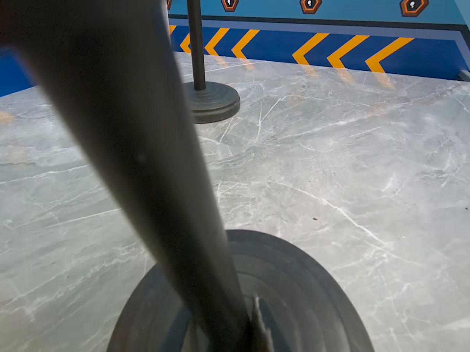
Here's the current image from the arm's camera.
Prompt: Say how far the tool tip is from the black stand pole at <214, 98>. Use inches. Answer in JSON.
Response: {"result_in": 10.9}

